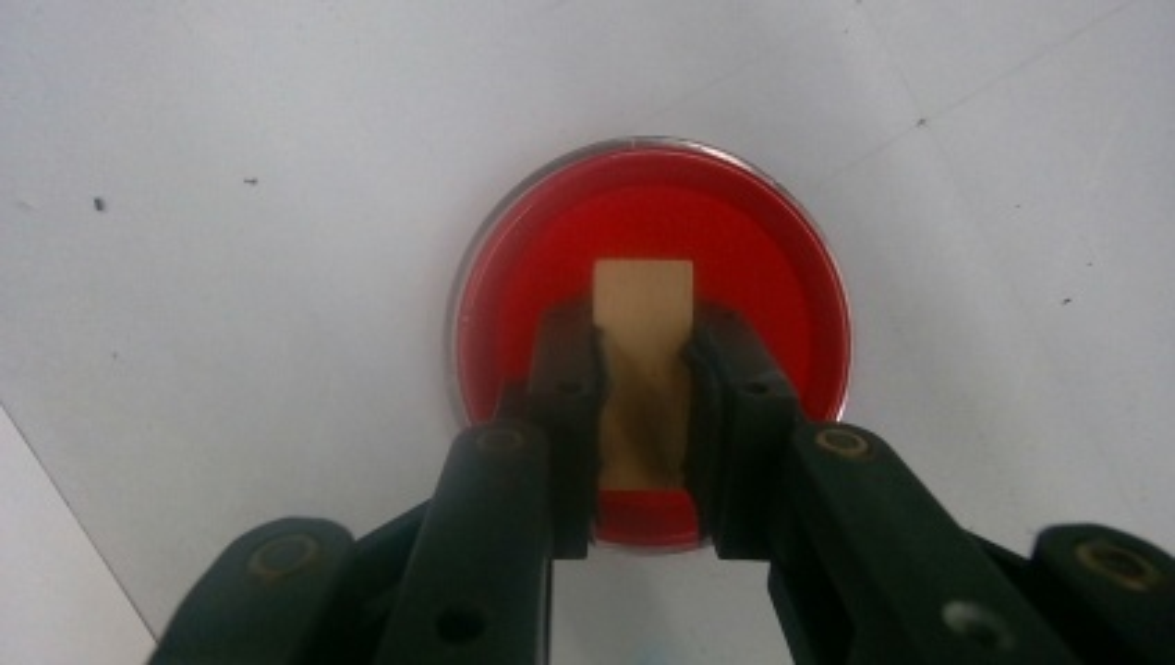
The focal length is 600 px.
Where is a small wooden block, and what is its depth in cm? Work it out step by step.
Pixel: (644, 314)
Opposite edges: (642, 261), (642, 486)
Size in the image = 486 - 261 = 225 px
Real size ≈ 3.4 cm
Depth = focal length × real size / size in the image = 600 × 3.4 / 225 = 9.1 cm
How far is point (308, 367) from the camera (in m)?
0.12
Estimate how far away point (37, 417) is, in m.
0.12
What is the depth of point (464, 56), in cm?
12.4
